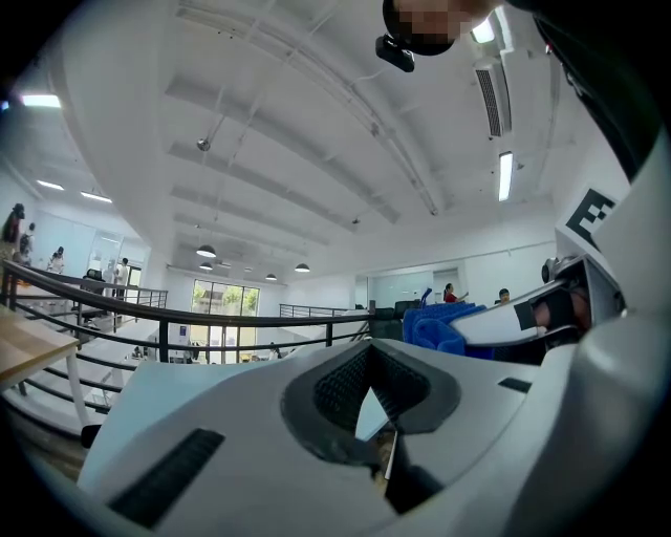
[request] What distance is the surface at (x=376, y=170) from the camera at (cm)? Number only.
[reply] 291
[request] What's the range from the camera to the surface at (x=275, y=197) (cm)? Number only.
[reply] 392
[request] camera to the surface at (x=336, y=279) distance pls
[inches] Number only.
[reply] 240
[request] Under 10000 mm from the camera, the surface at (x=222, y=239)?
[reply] yes
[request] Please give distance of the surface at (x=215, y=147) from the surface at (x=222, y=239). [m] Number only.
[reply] 3.91
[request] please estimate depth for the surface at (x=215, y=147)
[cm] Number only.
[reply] 225
